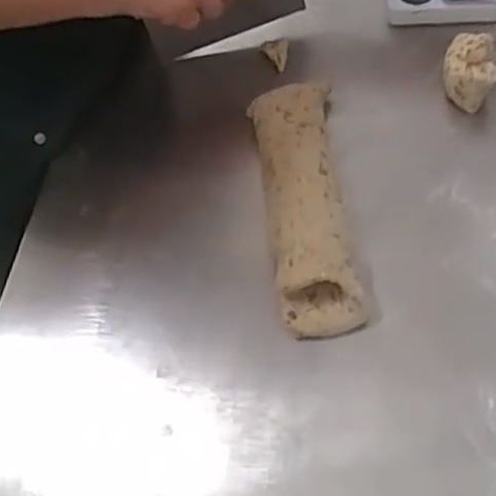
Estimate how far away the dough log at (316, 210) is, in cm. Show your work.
Edges: (280, 86), (329, 338)
Physical size ≈ 20.2 cm
Size in pixels = √((329 − 280)² + (338 − 86)²) = 257 px
Focal length ≈ 690 px
Distance = focal length × physical size / size in pixels = 690 × 20.2 / 257 = 54.2 cm
